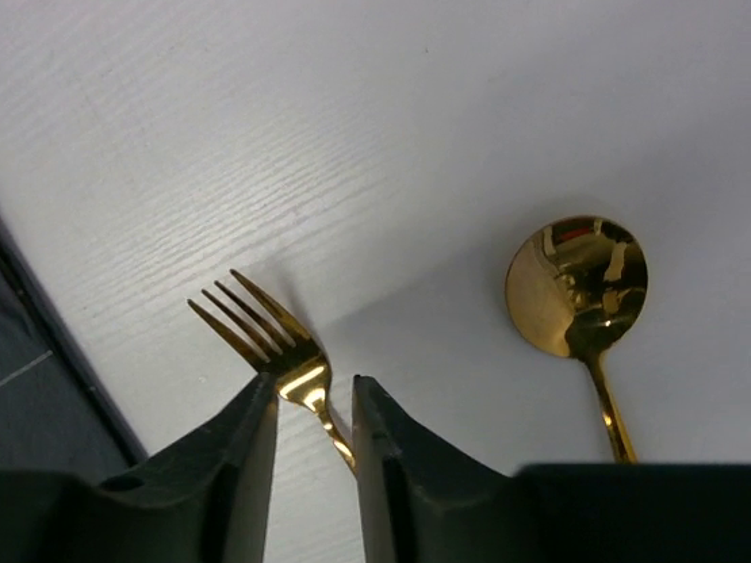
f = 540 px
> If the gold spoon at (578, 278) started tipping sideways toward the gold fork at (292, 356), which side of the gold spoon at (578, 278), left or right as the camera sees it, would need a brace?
Left.
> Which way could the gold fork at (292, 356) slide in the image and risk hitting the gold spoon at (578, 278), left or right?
Right.
